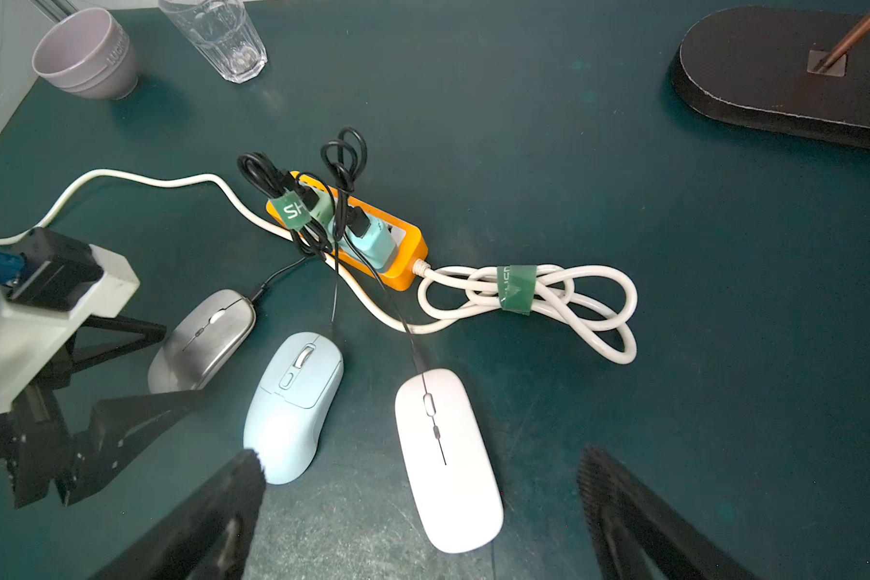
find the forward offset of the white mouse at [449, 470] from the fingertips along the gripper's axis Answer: 8.9 cm
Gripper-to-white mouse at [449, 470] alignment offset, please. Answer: Right by 2.3 cm; down by 12.5 cm
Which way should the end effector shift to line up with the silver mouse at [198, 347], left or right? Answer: Left
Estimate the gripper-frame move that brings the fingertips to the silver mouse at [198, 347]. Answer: Left by 20.3 cm; down by 9.6 cm; forward by 18.1 cm
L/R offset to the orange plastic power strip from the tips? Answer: Left by 1.7 cm
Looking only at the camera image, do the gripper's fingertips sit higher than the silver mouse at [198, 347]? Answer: No
